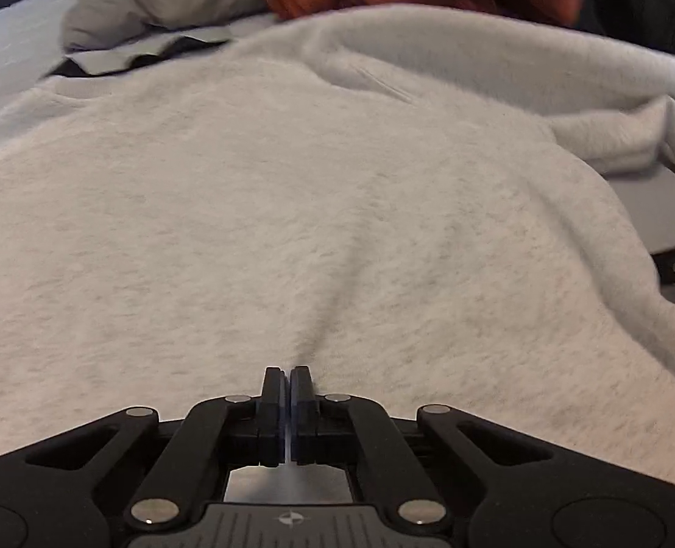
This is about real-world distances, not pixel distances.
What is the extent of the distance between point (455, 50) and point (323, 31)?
0.109 m

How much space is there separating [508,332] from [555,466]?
126mm

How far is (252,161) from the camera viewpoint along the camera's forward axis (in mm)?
276

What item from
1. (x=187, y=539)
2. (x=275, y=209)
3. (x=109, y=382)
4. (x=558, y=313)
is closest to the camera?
(x=187, y=539)

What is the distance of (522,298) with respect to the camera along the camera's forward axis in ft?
0.666

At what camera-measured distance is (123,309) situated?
0.648ft

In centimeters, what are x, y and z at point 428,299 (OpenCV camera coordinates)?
(4.1, 1.1, 20.2)

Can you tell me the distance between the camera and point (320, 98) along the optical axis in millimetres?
326

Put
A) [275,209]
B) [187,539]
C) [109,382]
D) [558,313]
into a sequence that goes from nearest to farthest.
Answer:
[187,539] → [109,382] → [558,313] → [275,209]

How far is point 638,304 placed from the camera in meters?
0.192

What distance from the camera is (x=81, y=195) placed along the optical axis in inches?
9.98

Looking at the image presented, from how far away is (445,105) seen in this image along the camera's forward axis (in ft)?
1.028

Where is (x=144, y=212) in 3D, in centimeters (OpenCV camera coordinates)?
(-11.1, -3.6, 24.5)

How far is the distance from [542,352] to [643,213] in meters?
0.168

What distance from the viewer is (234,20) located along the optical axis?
0.514 meters

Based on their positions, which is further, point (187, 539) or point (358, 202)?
point (358, 202)

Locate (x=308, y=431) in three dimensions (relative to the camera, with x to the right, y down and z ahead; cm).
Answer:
(-0.6, 3.6, 10.0)

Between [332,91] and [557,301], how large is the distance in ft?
0.758

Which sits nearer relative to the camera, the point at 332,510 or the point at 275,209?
the point at 332,510

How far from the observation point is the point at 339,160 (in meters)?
0.273

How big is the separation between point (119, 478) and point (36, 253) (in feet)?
0.678

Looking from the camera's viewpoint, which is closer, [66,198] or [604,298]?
[604,298]

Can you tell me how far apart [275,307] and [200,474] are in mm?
131
